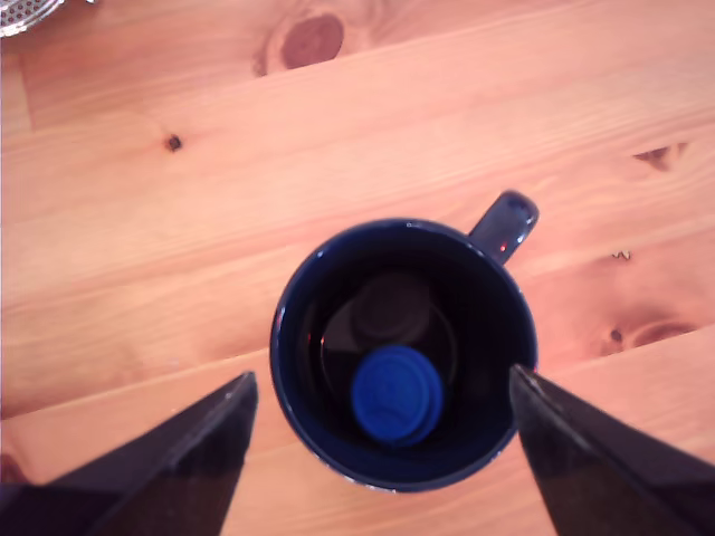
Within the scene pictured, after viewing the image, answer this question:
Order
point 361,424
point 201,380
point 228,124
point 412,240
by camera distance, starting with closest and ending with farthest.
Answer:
point 412,240 → point 361,424 → point 201,380 → point 228,124

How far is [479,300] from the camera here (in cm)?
18.3

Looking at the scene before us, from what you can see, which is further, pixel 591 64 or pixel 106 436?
pixel 591 64

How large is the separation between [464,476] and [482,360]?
2.56 inches

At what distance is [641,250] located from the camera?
0.26 metres

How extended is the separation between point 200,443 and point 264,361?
15.1 cm

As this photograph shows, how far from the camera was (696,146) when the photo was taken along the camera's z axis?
26.4 cm

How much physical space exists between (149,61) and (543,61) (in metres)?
0.21

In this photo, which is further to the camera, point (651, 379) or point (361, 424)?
point (651, 379)

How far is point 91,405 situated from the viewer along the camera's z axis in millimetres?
242

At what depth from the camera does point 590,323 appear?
0.25 meters

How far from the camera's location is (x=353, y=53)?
0.27 meters

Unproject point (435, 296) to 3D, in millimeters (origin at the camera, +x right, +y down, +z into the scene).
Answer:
(35, 11, 237)

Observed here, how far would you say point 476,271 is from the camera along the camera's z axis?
16.6cm

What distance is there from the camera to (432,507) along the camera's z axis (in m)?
0.23

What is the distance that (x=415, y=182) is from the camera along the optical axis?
261mm

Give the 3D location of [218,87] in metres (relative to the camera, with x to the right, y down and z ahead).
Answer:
(-0.076, -0.099, 0.270)

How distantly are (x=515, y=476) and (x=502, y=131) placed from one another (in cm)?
17.2

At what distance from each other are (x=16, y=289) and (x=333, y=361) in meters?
0.16

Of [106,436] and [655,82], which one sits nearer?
[106,436]

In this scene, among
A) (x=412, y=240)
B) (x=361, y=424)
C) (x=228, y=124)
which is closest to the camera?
(x=412, y=240)

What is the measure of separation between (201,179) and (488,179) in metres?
0.15

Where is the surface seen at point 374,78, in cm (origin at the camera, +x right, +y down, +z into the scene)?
(0.7, -10.4, 27.1)
